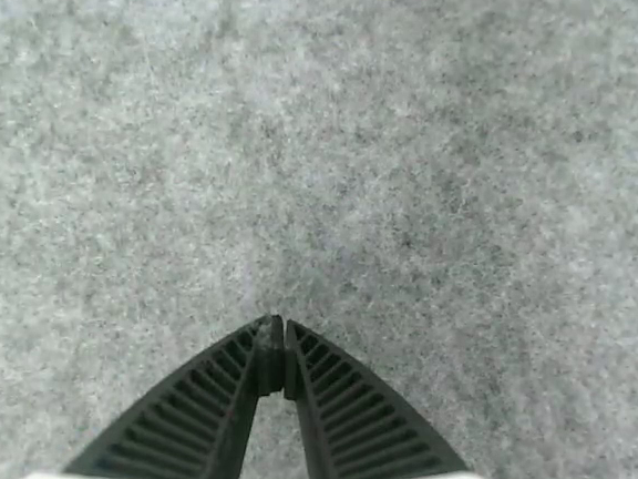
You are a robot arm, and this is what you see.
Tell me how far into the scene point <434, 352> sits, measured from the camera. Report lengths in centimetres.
13.5cm
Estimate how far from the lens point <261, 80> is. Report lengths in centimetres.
14.5cm
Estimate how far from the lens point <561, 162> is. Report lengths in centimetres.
14.0cm
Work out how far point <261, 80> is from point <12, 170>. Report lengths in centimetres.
7.6cm
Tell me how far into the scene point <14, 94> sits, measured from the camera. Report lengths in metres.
0.146m
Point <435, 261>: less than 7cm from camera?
no
